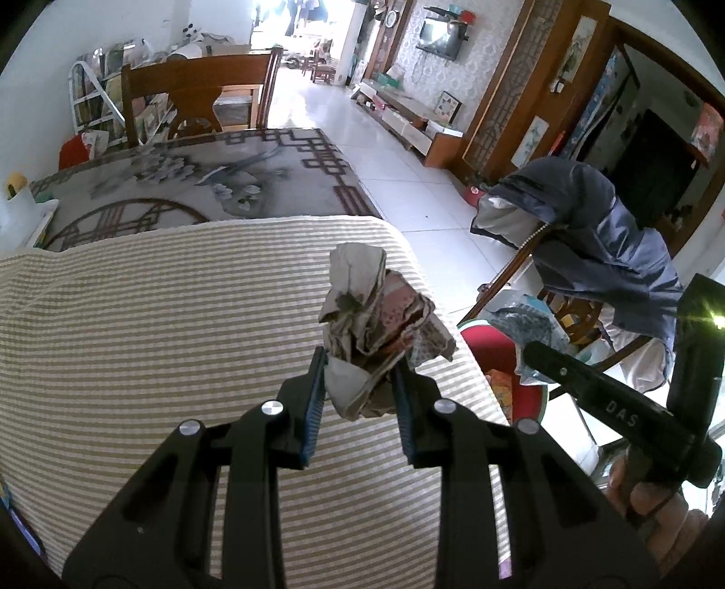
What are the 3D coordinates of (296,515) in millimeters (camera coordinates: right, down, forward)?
(-54, 197, 171)

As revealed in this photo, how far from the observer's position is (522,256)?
0.585m

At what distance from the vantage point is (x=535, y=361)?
154 mm

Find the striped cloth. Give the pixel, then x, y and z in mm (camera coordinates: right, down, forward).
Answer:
(181, 317), at (-192, 36, 254)

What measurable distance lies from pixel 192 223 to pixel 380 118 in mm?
3085

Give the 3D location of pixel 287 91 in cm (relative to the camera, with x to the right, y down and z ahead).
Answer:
(-100.4, -265.8, 308.6)

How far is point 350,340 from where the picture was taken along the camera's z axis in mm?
97

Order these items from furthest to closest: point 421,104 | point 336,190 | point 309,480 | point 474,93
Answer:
point 421,104 → point 474,93 → point 336,190 → point 309,480

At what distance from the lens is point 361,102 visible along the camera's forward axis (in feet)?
10.106

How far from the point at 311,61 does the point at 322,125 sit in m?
2.531

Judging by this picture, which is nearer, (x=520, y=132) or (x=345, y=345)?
(x=345, y=345)

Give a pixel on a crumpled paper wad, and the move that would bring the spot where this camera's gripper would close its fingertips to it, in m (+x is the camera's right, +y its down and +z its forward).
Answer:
(376, 326), offset (0.006, -0.020, -0.033)

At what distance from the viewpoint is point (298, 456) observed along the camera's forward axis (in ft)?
0.205

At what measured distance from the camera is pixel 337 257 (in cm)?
10.5

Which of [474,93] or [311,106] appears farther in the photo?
[311,106]

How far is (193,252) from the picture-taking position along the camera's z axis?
0.307 meters

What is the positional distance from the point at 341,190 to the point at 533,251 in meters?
0.463

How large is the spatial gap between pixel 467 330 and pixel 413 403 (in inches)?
16.55

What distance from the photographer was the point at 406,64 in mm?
2653
